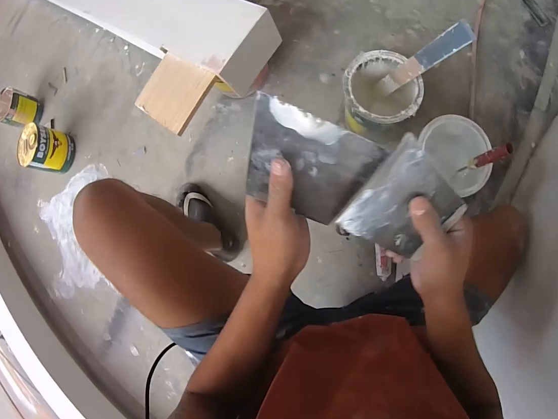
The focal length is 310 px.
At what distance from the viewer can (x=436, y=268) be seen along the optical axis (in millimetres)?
285

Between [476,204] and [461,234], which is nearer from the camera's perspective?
[461,234]

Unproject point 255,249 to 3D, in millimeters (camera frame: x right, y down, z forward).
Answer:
(-24, 41, 318)

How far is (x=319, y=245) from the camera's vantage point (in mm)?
777

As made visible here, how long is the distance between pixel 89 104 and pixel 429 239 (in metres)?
1.209

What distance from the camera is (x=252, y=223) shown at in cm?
31.1

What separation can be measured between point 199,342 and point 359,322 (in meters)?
0.225

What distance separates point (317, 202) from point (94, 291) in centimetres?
103.9

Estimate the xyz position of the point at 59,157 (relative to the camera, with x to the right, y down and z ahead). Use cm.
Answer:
(-81.9, -16.5, 93.2)

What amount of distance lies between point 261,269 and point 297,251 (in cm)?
4.2

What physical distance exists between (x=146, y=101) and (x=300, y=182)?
0.538 m

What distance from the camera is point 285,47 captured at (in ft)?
2.705

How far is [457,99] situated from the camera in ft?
2.277

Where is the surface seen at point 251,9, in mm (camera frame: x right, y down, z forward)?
(-66, -430, 575)

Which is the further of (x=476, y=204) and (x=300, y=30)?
(x=300, y=30)

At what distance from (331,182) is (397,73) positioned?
0.422m

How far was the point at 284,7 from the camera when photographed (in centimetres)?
81.7

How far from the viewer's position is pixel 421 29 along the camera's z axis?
716 millimetres

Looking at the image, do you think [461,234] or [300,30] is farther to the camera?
[300,30]

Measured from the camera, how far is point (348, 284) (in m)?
0.780

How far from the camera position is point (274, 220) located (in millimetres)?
294
